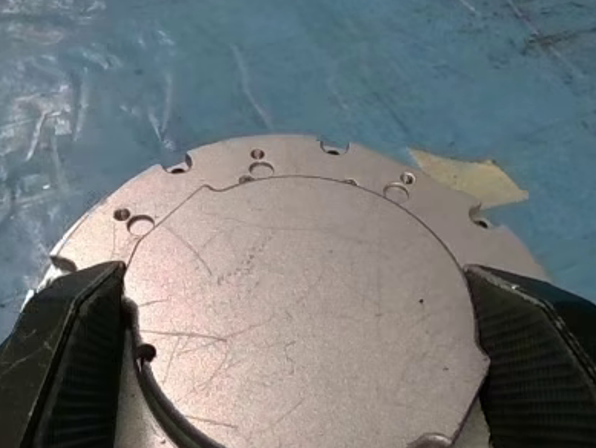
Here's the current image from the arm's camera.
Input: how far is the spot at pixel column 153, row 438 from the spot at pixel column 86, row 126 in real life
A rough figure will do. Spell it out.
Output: One hundred twenty-eight millimetres
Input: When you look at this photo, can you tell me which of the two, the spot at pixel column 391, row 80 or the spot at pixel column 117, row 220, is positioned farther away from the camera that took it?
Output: The spot at pixel column 391, row 80
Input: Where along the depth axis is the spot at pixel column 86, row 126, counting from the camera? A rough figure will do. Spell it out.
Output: One hundred eighty-seven millimetres
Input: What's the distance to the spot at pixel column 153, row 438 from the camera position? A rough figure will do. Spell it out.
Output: Eighty-five millimetres
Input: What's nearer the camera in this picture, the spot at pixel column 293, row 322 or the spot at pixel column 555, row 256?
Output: The spot at pixel column 293, row 322
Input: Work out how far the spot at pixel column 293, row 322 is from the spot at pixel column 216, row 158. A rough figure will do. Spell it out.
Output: Forty-three millimetres
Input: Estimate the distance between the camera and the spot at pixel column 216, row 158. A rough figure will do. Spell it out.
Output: One hundred twenty-one millimetres
